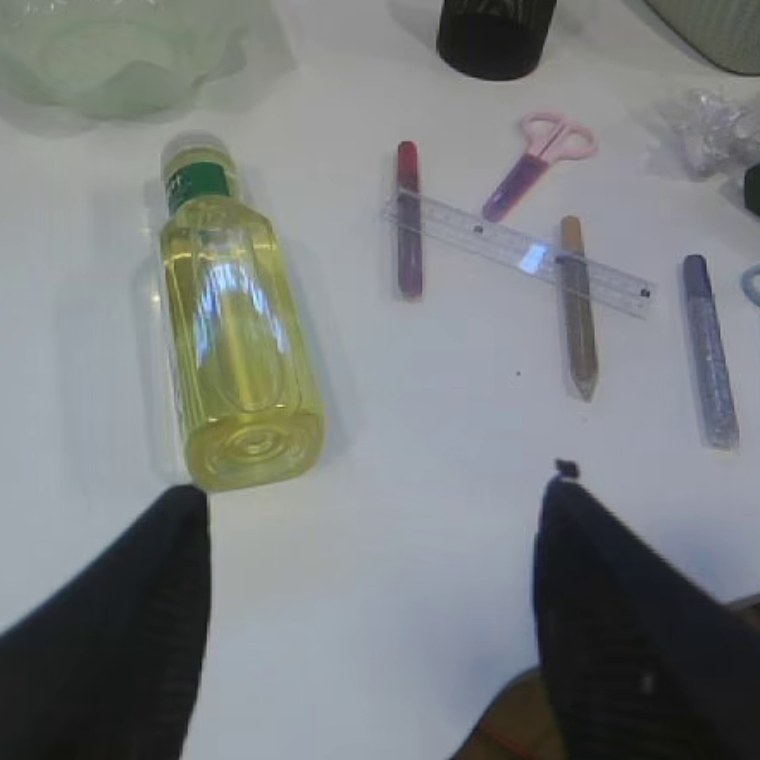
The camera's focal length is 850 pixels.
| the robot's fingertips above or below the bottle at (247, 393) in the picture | below |
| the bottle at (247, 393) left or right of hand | left |
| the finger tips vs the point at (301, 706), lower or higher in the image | higher |
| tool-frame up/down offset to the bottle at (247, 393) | down by 8.7 centimetres |
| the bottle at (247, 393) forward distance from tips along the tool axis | 22.5 centimetres |
